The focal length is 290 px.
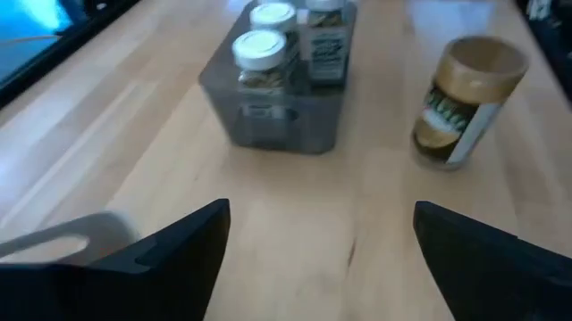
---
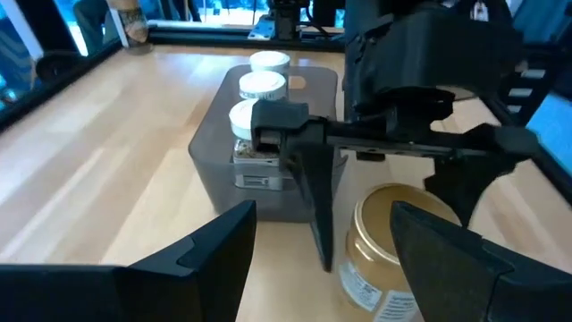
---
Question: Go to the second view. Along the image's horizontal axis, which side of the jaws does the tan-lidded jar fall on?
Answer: Right.

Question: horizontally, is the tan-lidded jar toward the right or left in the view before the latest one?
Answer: Right.

